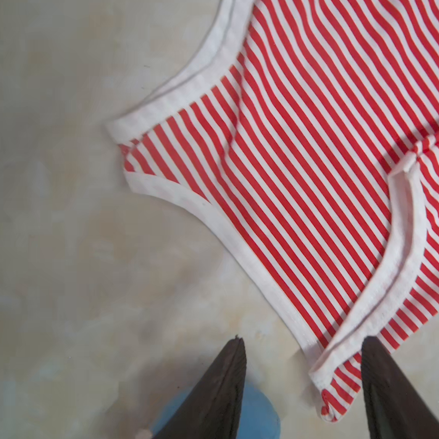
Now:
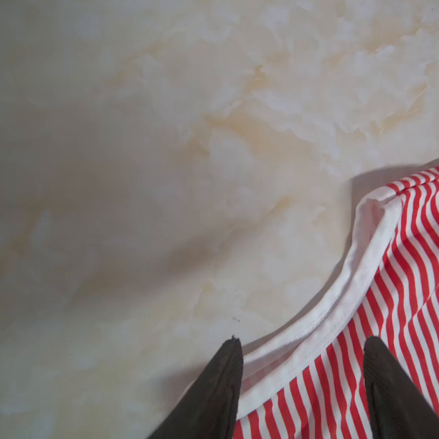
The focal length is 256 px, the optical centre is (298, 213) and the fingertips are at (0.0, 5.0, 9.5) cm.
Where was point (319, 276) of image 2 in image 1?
[208, 13]
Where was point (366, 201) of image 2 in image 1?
out of view
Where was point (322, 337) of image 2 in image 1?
[222, 61]
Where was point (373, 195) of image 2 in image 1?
out of view
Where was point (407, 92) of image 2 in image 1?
out of view
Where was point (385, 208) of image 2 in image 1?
out of view
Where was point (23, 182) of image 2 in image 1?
out of view
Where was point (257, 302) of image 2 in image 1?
[160, 49]
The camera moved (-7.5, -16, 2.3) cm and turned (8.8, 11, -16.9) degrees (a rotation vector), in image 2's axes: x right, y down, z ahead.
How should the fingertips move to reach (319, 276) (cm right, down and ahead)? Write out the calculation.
Same point in image 1: (208, 13)
Lens distortion: small
Corrected for the turn = (208, 13) rotated by (-8.8, -11, 16.9) degrees = (219, 37)
Shift in y = 37 - 276 = -239 px
Pixels from centre = 37 - 213 = -176 px
Depth = (focal length * move down - pixels from centre * move ahead) / shift = (256 * (-16) - (-176) * 2.3) / (-239) = (-4096 - (-404.8)) / (-239) = -3691.2 / (-239) = 15.4 cm
Right of the camera ~ 1.3 cm
Down from the camera ~ 3.6 cm
Offset = (right, down, depth) - fingertips = (1.3, 3.6, 15.4) - (0.0, 5.0, 9.5) = (1.3, -1.4, 5.9) cm
Between the fingers? no
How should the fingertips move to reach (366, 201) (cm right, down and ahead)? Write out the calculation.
Same point in image 1: out of view, so can't triangulate
Depth ~ 16.1 cm
Right of the camera = (x - centre x) * depth / focal length = (366 - 298) * 16.1 / 256 = 4.3 cm
Down from the camera = (y - centre y) * depth / focal length = (201 - 213) * 16.1 / 256 = -0.8 cm
Offset = (right, down, depth) - fingertips = (4.3, -0.8, 16.1) - (0.0, 5.0, 9.5) = (4.3, -5.8, 6.6) cm
Between the fingers? no
